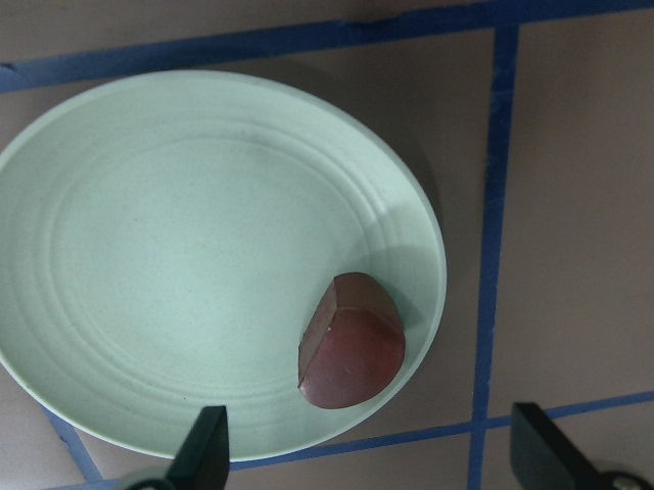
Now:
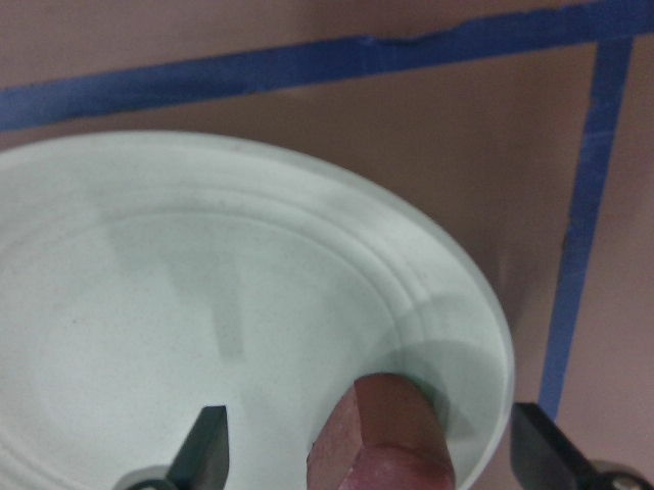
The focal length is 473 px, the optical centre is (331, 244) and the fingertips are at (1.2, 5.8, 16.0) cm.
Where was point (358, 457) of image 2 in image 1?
[334, 317]
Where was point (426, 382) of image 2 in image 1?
[389, 283]
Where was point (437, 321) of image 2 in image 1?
[394, 229]
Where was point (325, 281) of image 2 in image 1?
[313, 196]
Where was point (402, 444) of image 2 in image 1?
[366, 309]
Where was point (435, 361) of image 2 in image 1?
[394, 265]
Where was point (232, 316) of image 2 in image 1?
[247, 221]
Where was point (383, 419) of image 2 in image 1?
[353, 296]
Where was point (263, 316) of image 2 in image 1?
[268, 222]
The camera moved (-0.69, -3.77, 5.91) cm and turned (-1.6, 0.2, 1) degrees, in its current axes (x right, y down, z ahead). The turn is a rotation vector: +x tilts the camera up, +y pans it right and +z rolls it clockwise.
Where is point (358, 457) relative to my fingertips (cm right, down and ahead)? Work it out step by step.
Same point in image 1: (334, 317)
Lens distortion: small
With the camera's turn undone = (334, 317) rotated by (1.6, -0.2, -1) degrees = (333, 303)
Shift in y = 303 − 457 = -154 px
Pixels from centre = 303 − 244 = 59 px
Depth = (focal length × move down − pixels from centre × move ahead) / shift = (473 × (-3.77) − 59 × 5.91) / (-154) = (-1783.21 − 348.69) / (-154) = -2131.9 / (-154) = 13.8 cm
Right of the camera = (x − centre x) × depth / focal length = (358 − 331) × 13.8 / 473 = 0.8 cm
Down from the camera = (y − centre y) × depth / focal length = (457 − 244) × 13.8 / 473 = 6.2 cm
Offset = (right, down, depth) − fingertips = (0.8, 6.2, 13.8) − (1.2, 5.8, 16.0) = (-0.4, 0.4, -2.2) cm
Would the fingertips close on that exact spot? yes
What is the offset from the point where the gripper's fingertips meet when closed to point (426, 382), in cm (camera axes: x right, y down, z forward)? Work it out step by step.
Same point in image 1: (389, 283)
Lens distortion: small
With the camera's turn undone = (389, 283) rotated by (1.6, -0.2, -1) degrees = (388, 269)
Shift in y = 269 − 382 = -113 px
Pixels from centre = 269 − 244 = 25 px
Depth = (focal length × move down − pixels from centre × move ahead) / shift = (473 × (-3.77) − 25 × 5.91) / (-113) = (-1783.21 − 147.75) / (-113) = -1930.96 / (-113) = 17.1 cm
Right of the camera = (x − centre x) × depth / focal length = (426 − 331) × 17.1 / 473 = 3.4 cm
Down from the camera = (y − centre y) × depth / focal length = (382 − 244) × 17.1 / 473 = 5.0 cm
Offset = (right, down, depth) − fingertips = (3.4, 5.0, 17.1) − (1.2, 5.8, 16.0) = (2.2, -0.8, 1.1) cm
Would the fingertips close on that exact spot? maybe
